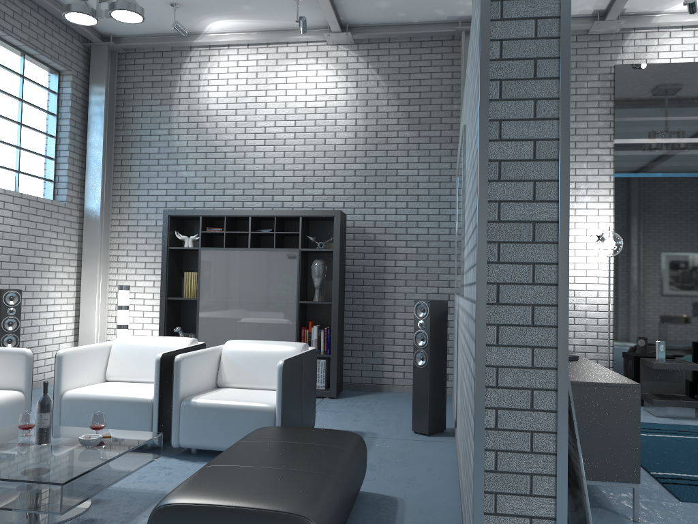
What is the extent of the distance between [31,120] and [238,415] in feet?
14.7

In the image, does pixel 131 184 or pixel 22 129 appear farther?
pixel 131 184

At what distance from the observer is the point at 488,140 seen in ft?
6.99

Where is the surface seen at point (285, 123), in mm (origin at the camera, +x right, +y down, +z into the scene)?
(-723, -1591, 6935)

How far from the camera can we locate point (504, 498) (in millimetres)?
2070

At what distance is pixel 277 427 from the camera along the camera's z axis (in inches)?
133

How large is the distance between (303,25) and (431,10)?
134cm

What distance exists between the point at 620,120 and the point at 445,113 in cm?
180

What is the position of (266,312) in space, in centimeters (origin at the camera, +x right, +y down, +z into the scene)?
(-85, 52, 626)

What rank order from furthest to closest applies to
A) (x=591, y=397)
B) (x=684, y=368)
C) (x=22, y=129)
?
1. (x=22, y=129)
2. (x=684, y=368)
3. (x=591, y=397)

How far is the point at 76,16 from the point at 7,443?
129 inches

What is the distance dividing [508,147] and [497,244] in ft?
1.12

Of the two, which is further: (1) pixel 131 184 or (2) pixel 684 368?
(1) pixel 131 184

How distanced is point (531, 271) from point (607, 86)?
16.9 ft

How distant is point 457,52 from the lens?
21.9 feet

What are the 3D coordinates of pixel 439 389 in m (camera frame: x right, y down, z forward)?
(0.71, 1.00, 4.76)

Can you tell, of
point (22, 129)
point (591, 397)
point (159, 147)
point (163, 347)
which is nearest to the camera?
point (591, 397)

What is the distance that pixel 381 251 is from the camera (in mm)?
6700

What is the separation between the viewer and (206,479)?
245 centimetres

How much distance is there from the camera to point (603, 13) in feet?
20.3

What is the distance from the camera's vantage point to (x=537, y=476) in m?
2.06

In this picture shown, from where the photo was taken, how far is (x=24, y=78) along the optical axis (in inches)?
250

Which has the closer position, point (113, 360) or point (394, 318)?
point (113, 360)
